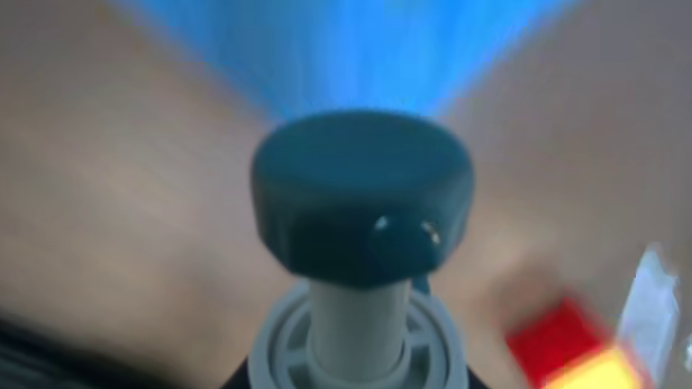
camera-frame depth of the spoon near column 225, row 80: No spoon visible.
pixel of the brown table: column 102, row 192
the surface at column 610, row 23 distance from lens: 240 millimetres.
